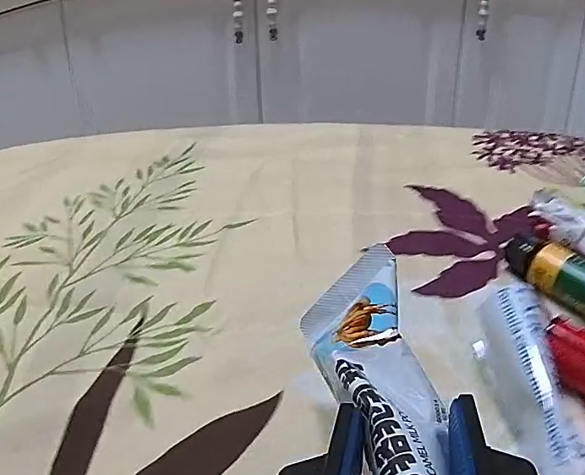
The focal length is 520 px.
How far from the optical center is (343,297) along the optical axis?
0.538 feet

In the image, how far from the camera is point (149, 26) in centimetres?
102.9

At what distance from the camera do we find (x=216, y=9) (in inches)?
39.91

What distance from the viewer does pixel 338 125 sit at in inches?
17.07

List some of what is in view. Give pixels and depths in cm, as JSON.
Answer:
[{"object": "flowered tablecloth", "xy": [60, 315], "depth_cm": 24.9}, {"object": "white-and-black toothpaste tube", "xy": [390, 404], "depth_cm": 12.0}]

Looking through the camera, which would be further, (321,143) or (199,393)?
(321,143)

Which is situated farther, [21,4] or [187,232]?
[21,4]

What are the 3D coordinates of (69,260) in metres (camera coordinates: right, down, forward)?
(-0.134, 0.011, 0.290)

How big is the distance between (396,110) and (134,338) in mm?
1014

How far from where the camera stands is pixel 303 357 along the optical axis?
214mm

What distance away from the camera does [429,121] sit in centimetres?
114.9

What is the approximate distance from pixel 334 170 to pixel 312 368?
18.4 cm

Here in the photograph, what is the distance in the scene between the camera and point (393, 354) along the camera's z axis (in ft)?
0.448

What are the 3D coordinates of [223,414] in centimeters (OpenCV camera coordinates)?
(-2.8, 6.7, 19.1)

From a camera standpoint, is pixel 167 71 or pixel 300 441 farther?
pixel 167 71

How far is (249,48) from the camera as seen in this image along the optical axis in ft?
3.480

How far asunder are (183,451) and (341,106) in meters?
1.036

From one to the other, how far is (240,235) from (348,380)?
176mm
